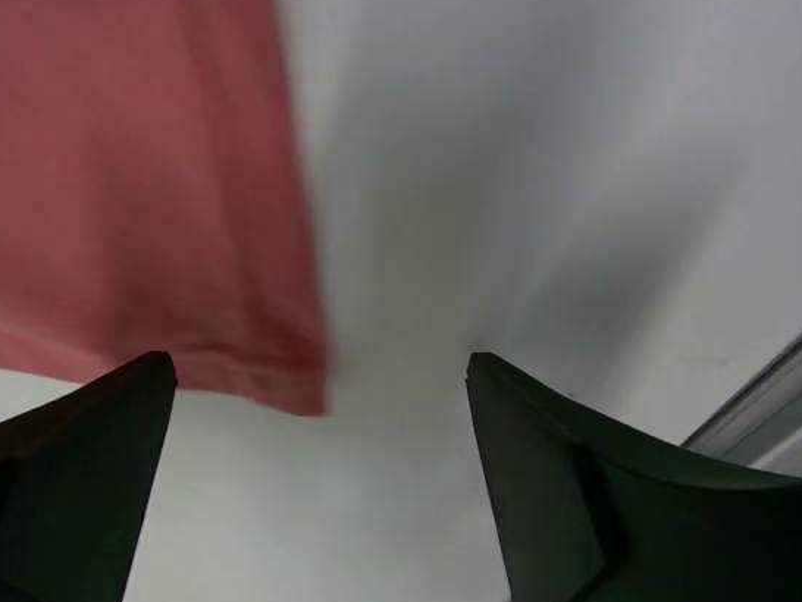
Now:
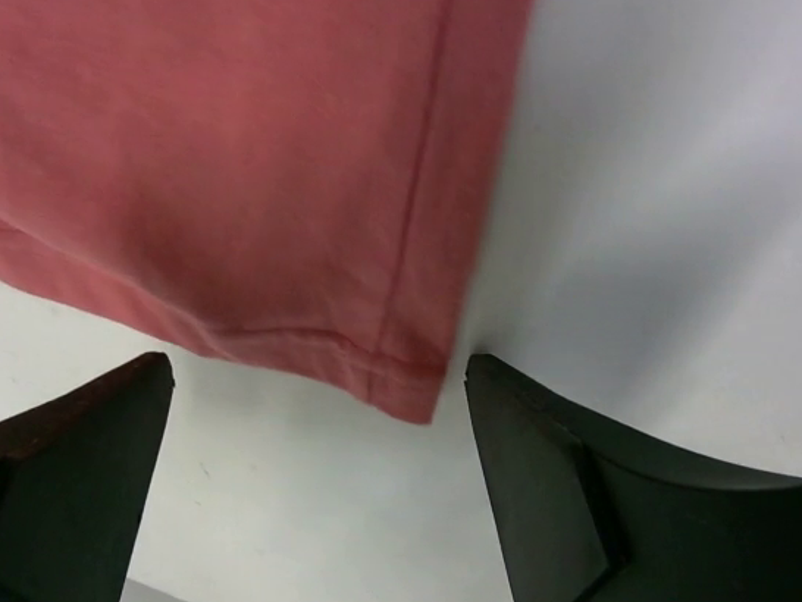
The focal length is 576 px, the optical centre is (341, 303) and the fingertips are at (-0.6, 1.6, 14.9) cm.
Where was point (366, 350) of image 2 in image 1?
[247, 353]
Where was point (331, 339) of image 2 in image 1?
[213, 350]
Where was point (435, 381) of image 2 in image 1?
[314, 371]
